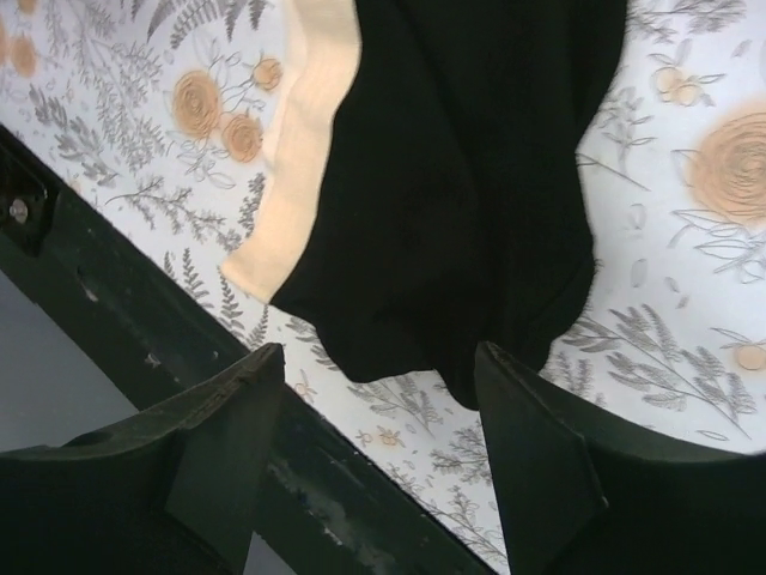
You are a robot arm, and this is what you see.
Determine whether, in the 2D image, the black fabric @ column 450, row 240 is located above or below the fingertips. The black fabric @ column 450, row 240 appears above the fingertips in the 2D image.
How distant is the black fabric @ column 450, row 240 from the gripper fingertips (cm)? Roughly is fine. 8cm, roughly.
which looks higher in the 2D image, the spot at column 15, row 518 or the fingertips The fingertips are higher in the 2D image.
